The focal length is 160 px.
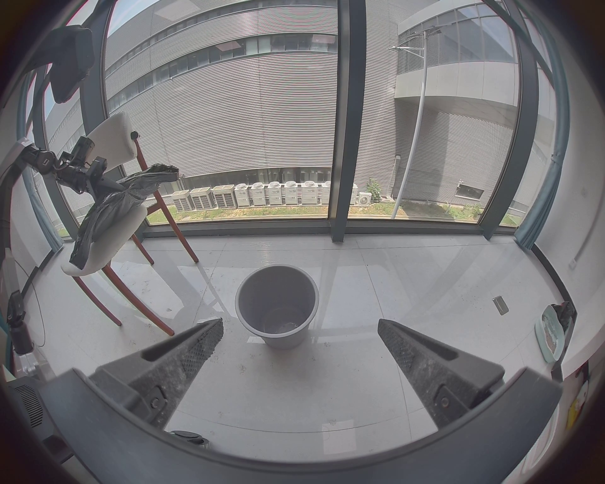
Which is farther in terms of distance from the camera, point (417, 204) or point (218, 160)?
point (417, 204)

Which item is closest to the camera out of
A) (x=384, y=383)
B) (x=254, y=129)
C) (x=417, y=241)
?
(x=384, y=383)

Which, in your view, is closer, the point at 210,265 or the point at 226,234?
the point at 210,265

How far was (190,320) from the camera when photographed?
1.852ft

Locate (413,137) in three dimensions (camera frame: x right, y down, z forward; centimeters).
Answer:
(60.4, -57.1, 68.5)

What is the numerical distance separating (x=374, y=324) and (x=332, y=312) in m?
0.173

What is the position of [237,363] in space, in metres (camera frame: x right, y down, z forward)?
(-0.221, 0.411, 0.461)

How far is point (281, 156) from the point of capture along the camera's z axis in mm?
780

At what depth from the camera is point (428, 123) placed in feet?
2.050

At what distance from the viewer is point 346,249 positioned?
880mm

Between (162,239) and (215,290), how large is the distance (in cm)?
70.0

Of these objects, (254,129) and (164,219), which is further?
(164,219)

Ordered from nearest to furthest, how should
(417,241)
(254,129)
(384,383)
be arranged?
(384,383) → (254,129) → (417,241)

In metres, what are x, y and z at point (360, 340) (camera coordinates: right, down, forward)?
(0.210, 0.353, 0.521)

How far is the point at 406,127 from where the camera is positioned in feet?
2.154

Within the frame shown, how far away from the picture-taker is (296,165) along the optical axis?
31.97 inches

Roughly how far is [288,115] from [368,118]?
1.269ft

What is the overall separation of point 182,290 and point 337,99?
3.799 feet

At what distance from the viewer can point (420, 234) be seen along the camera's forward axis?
0.980 m

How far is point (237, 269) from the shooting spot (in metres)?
0.778

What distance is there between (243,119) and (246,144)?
124 mm

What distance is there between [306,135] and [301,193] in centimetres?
31.5

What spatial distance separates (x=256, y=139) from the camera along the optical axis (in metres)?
0.718
